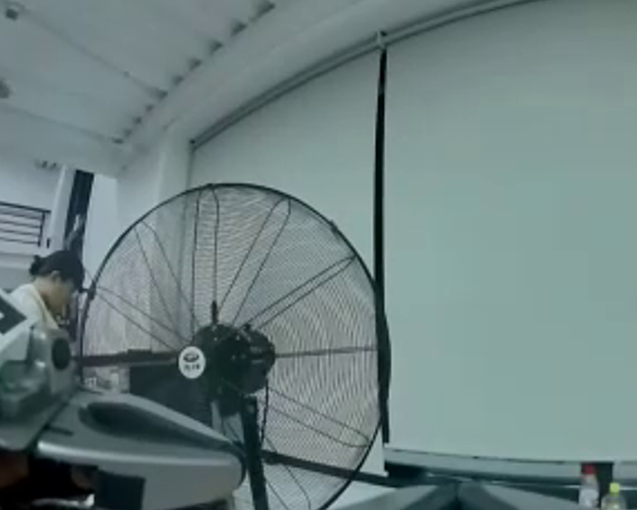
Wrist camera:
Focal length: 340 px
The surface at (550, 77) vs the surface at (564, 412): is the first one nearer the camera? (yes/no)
no
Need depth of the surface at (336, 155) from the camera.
5.6 ft
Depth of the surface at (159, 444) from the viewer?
0.5 ft
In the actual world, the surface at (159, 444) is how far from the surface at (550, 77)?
5.0 ft
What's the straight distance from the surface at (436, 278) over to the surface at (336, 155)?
2.7 ft
